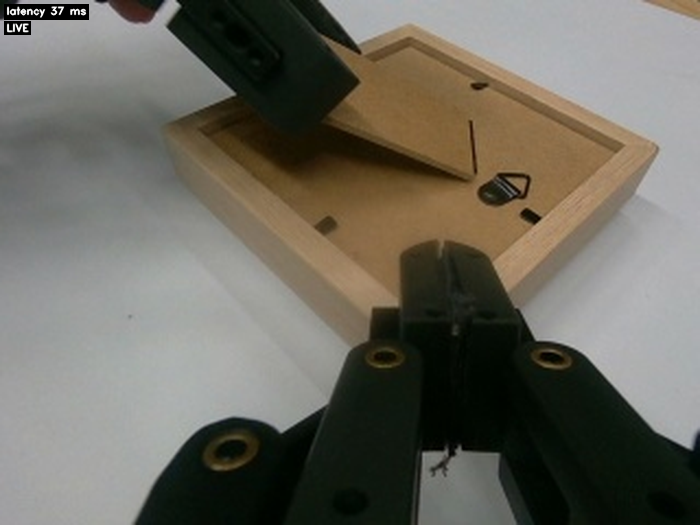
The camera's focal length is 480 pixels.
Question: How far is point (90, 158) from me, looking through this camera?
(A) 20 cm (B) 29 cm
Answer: A

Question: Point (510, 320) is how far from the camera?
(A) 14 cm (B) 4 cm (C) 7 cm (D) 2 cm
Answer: C

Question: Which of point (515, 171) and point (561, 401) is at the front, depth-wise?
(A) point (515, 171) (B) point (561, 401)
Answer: B

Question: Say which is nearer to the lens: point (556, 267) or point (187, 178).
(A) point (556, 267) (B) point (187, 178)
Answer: A

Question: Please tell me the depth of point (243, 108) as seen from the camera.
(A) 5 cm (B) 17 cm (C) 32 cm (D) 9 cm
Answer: B

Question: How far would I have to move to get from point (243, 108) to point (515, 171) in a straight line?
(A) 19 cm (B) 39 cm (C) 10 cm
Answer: C

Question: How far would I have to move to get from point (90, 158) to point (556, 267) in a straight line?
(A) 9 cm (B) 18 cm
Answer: B

